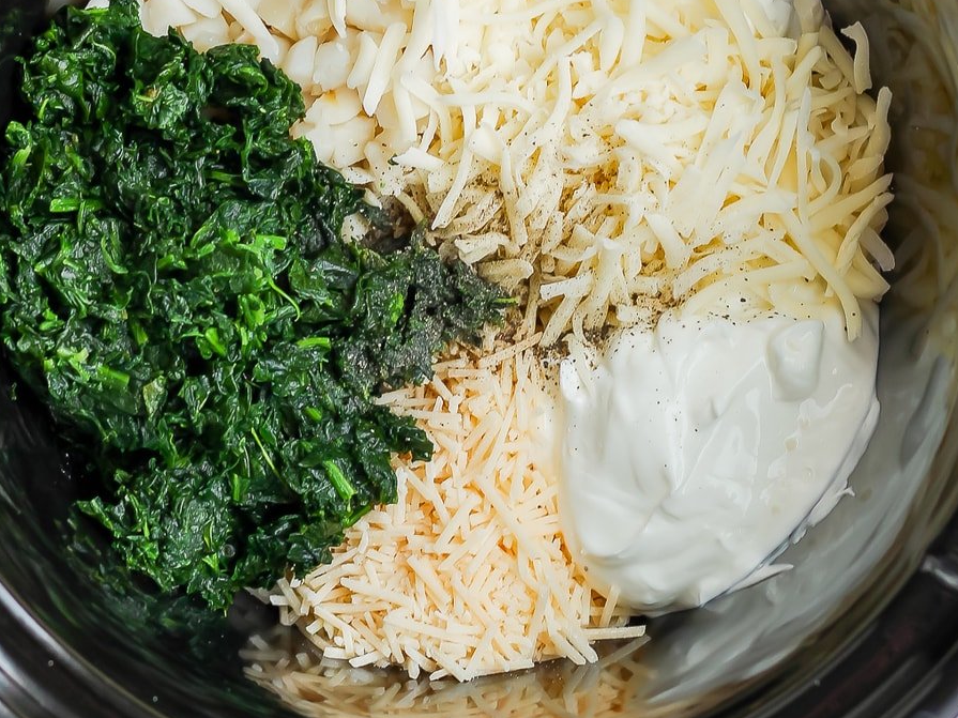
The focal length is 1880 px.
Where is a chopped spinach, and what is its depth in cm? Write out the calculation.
Location: (206, 303)
Endpoints: (69, 11), (321, 556)
Apparent size = √((321 - 69)² + (556 - 11)²) = 600 px
True size ≈ 12.9 cm
Distance from the camera = focal length × true size / apparent size = 1880 × 12.9 / 600 = 40.4 cm
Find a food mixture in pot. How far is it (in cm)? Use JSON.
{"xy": [451, 231], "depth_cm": 40.8}
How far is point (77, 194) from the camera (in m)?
0.401
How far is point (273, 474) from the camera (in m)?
0.405
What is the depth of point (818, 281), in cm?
40.7
